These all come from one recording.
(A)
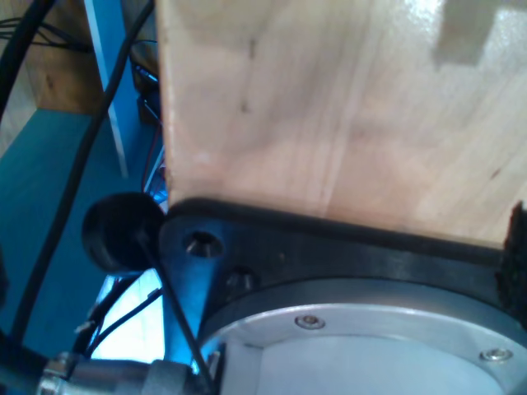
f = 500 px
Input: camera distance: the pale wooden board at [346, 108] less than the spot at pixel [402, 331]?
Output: yes
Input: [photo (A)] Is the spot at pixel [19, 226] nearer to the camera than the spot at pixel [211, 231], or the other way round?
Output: the spot at pixel [211, 231]
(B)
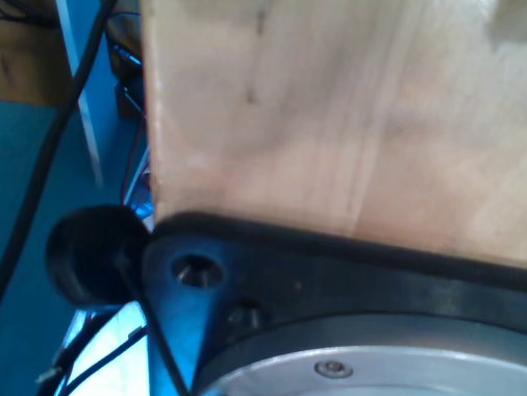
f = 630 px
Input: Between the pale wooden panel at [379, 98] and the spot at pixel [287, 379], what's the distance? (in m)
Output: 0.075 m
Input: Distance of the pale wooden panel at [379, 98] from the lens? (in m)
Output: 0.102 m
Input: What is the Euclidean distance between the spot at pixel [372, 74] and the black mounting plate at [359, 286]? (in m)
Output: 0.046 m
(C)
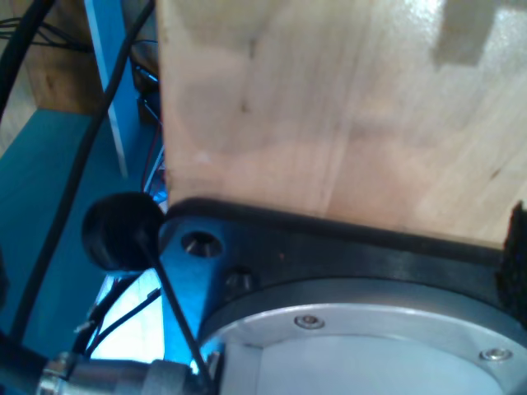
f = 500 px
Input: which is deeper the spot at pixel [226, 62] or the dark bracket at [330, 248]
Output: the dark bracket at [330, 248]
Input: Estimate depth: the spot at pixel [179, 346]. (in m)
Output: 0.164 m
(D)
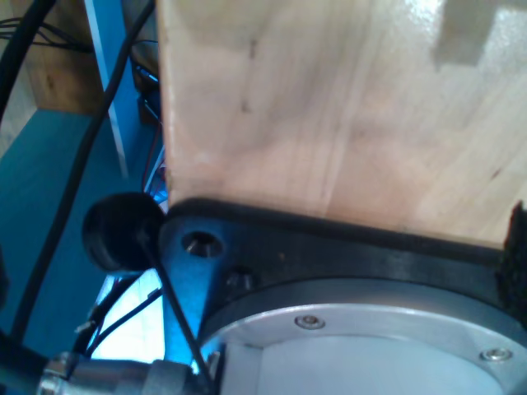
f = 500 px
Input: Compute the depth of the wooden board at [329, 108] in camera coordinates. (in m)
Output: 0.102 m
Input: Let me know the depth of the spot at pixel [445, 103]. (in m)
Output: 0.098 m
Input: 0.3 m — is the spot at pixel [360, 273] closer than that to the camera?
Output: yes
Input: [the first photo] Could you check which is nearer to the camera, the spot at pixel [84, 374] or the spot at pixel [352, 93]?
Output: the spot at pixel [352, 93]
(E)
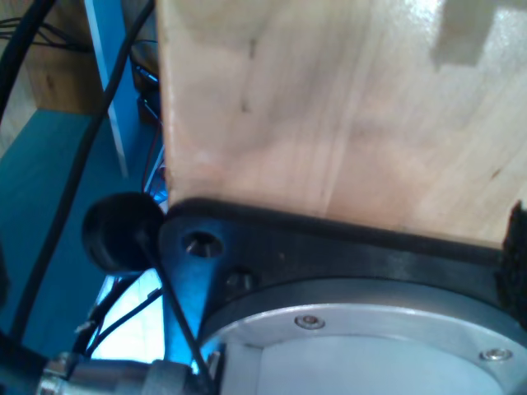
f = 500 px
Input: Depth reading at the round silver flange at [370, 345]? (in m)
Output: 0.139 m
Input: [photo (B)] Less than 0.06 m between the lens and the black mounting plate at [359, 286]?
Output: no
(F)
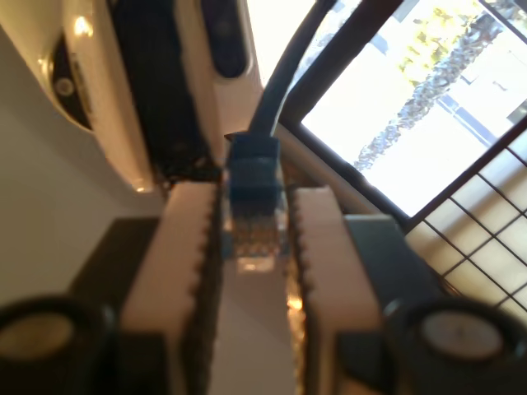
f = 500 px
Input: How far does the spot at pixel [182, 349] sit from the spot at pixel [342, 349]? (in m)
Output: 0.023 m
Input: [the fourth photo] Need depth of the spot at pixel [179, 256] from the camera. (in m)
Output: 0.135 m
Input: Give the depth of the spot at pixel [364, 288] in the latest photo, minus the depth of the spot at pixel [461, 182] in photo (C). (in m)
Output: -0.027 m
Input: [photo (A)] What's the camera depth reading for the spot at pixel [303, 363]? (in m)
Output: 0.140 m
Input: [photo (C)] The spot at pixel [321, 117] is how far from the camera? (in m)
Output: 0.104 m
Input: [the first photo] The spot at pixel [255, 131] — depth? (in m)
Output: 0.109 m
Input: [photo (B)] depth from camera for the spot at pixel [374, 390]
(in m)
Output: 0.140 m
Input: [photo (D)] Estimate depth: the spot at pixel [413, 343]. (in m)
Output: 0.141 m
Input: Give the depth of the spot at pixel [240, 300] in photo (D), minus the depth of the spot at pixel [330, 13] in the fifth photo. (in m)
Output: 0.058 m
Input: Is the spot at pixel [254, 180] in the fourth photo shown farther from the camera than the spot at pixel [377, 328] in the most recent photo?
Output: yes
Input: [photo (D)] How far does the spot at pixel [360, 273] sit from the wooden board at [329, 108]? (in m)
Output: 0.051 m
